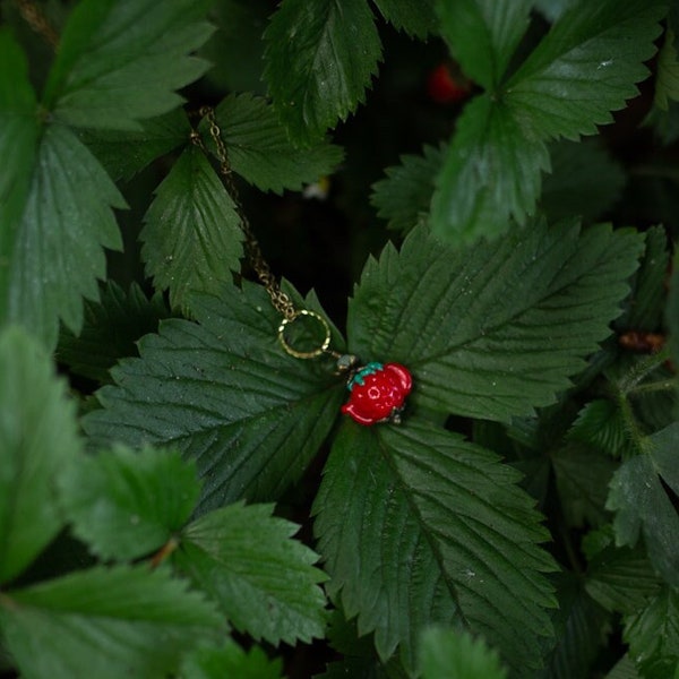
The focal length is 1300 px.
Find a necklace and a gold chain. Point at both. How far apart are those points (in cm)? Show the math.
Necklace: pixel (361, 380), depth ≈ 28.2 cm
Gold chain: pixel (246, 226), depth ≈ 29.6 cm
Offset in the image plane ≈ 4.4 cm
Depth offset = 29.6 − 28.2 = 1.4 cm
Total distance = √(offset in the image plane² + depth offset²) = √(4.4² + 1.4²) = 4.6 cm
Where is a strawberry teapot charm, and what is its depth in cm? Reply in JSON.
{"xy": [378, 393], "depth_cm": 27.9}
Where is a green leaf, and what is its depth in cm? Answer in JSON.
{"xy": [492, 315], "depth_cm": 28.2}
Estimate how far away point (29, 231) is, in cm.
25.4
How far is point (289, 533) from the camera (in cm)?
25.6
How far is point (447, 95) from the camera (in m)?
0.390
